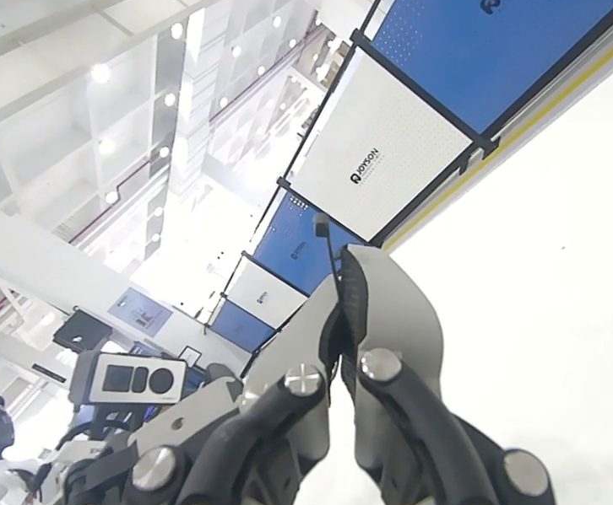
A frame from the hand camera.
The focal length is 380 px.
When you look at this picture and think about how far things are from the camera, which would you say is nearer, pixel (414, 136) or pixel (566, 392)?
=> Pixel (566, 392)
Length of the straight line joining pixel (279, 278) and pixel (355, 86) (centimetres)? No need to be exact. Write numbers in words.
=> One hundred seventy-four centimetres
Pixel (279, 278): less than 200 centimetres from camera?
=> Nope
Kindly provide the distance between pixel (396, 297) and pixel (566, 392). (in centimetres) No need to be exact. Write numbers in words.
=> Fifteen centimetres
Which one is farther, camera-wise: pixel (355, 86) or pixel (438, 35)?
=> Pixel (355, 86)
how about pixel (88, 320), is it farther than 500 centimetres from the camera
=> Nope
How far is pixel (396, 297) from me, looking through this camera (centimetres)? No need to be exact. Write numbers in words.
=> Eleven centimetres
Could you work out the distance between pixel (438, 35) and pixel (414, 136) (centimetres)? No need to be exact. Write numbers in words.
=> Fifty-one centimetres
